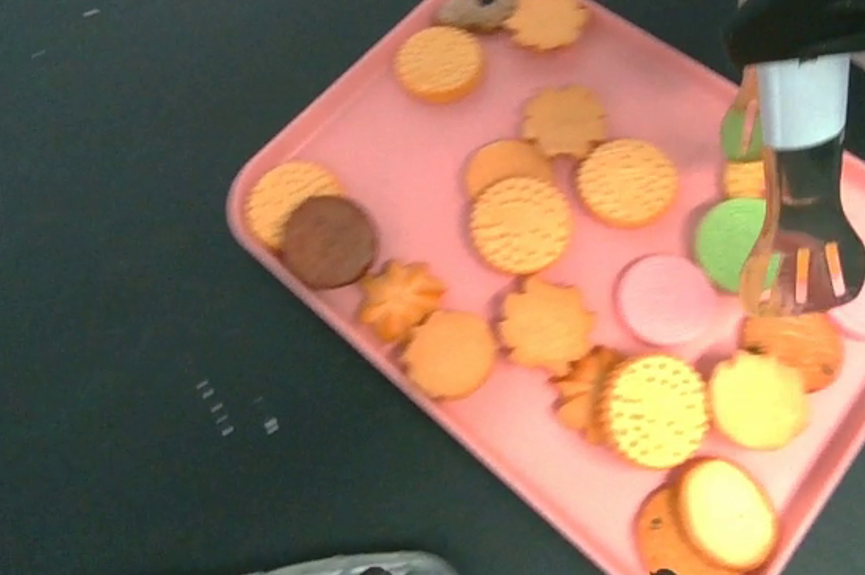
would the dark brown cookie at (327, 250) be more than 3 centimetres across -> Yes
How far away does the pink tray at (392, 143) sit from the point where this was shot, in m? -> Somewhere near 0.362 metres.
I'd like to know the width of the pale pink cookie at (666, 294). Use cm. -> Somewhere near 4.5 centimetres.
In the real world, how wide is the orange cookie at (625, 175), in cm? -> I'd put it at 4.7 centimetres.
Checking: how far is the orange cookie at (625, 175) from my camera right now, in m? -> That's 0.335 metres.
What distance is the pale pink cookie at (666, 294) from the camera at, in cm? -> Looks like 31.5 centimetres.
